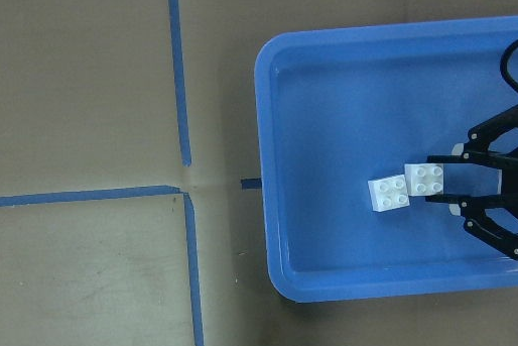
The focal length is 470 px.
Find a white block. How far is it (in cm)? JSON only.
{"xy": [389, 195], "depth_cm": 47.3}
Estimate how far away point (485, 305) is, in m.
0.503
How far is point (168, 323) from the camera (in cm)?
50.7
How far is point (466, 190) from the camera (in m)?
0.490
